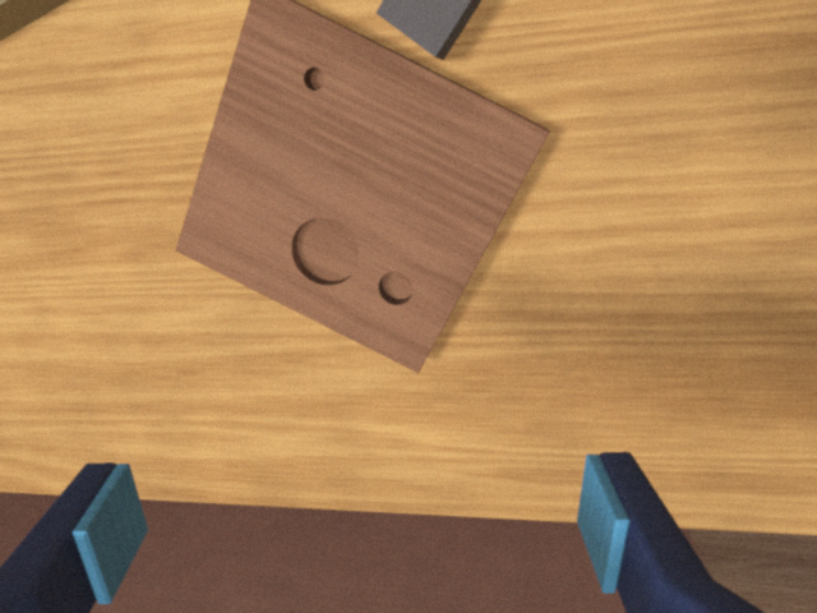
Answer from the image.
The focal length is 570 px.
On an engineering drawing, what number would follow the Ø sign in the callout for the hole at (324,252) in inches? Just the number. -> 1.3
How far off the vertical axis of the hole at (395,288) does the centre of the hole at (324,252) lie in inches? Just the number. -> 1.4
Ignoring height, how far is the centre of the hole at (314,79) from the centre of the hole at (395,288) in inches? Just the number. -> 3.8
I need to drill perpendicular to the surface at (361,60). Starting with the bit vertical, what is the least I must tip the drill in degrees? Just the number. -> 0
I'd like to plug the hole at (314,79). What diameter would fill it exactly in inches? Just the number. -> 0.4
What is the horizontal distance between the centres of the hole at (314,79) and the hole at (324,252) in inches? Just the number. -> 2.9
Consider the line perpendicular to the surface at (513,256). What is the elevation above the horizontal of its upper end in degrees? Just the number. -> 90
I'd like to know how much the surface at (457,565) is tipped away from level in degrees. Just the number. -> 90
